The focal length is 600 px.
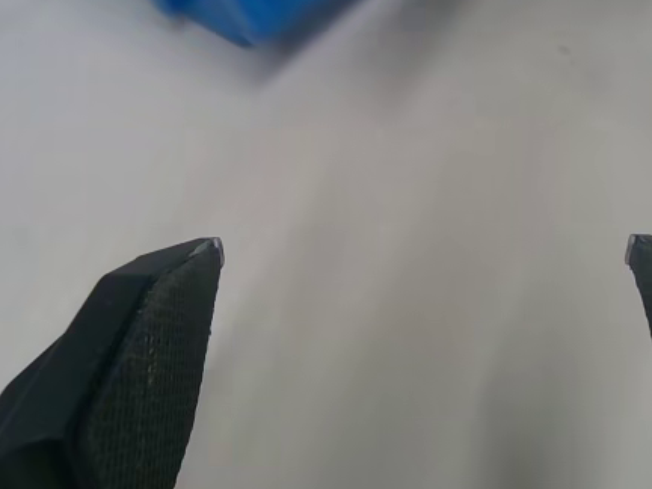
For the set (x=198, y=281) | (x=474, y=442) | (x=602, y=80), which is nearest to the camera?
(x=198, y=281)

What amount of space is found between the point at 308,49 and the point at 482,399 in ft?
0.516

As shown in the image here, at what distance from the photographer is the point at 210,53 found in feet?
0.811

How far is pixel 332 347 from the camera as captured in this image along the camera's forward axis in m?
0.176

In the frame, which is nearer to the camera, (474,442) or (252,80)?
(474,442)

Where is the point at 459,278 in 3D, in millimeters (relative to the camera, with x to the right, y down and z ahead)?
(41, 10, 183)

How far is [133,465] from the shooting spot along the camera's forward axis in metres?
0.071

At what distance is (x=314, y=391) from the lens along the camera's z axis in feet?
0.547

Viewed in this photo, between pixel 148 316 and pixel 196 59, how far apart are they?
0.194 meters

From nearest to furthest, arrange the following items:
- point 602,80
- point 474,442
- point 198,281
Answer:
point 198,281 < point 474,442 < point 602,80

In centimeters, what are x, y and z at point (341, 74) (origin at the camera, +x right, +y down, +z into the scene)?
(0.6, -6.9, 23.7)

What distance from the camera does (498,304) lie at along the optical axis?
0.176 m

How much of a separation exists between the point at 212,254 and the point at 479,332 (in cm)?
9.9

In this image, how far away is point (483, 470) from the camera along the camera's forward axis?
0.154 meters

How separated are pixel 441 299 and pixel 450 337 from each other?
0.012m

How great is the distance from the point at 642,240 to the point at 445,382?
84 mm

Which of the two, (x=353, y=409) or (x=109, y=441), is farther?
(x=353, y=409)

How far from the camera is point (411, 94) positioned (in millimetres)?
228

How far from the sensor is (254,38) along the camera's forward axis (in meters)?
0.196

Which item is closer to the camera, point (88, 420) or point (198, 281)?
point (88, 420)

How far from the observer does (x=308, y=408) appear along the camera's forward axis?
0.163 m

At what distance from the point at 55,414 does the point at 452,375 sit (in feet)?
0.409

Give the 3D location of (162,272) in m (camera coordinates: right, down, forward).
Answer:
(-0.022, 0.004, 0.082)
